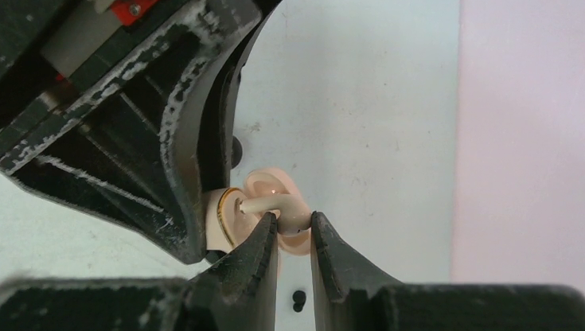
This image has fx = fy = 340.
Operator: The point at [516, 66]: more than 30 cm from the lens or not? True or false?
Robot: true
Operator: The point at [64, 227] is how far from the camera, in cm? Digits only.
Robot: 28.7
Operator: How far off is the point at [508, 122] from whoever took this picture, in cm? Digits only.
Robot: 58.2
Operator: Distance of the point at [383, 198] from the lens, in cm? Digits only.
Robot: 53.2
